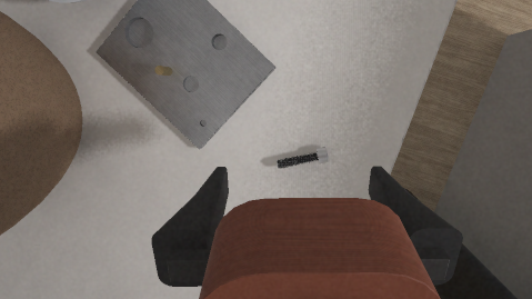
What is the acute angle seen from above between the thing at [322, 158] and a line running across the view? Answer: 13 degrees
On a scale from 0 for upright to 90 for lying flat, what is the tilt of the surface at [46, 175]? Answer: 10 degrees
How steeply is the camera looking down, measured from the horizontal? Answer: 78 degrees
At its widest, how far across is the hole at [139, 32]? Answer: 2cm
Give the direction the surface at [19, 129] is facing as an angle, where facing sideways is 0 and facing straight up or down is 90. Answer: 5 degrees
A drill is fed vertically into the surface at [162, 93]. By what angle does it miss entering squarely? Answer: 0 degrees
